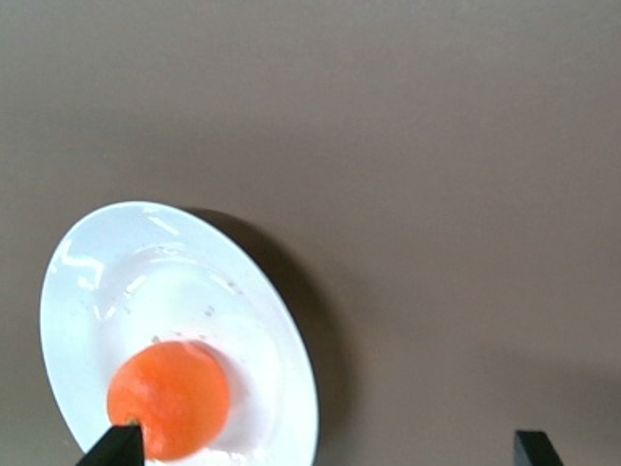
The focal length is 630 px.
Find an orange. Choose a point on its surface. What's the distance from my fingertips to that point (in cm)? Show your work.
Where the fingertips would meet: pixel (334, 444), depth: about 16.4 cm
Orange: pixel (171, 390), depth: about 37.2 cm
Ahead = object depth - fingertip depth = 37.2 - 16.4 = 20.8 cm
Right of the fingertips: about -11.1 cm
Down from the fingertips: about 4.4 cm
Straight-line distance = sqrt(ahead^2 + right^2 + down^2) = sqrt(20.8^2 + (-11.1)^2 + 4.4^2) = 24.0 cm
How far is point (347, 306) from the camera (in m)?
0.371
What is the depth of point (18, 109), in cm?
45.6
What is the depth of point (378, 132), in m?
0.341
